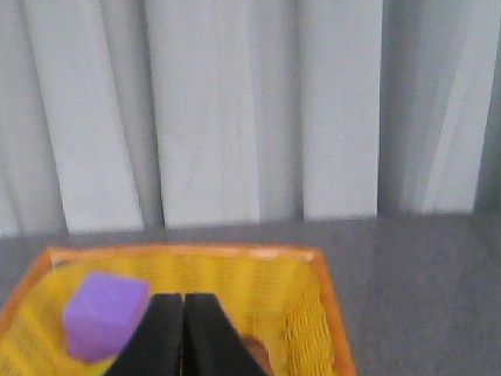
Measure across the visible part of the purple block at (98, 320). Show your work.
Actual size ≈ 8.3 cm
Edge pixels: (78, 358), (122, 276)
Apparent size = sqrt((122 - 78)^2 + (358 - 276)^2) = 93 px
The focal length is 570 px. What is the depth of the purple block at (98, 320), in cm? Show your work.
Depth = focal length * actual size / apparent size = 570 * 8.3 / 93 = 50.9 cm
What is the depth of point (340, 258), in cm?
66.6
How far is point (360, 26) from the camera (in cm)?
63.3
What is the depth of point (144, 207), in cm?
77.2
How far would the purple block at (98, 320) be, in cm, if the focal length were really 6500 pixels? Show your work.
Depth = focal length * actual size / apparent size = 6500 * 8.3 / 93 = 580.1 cm
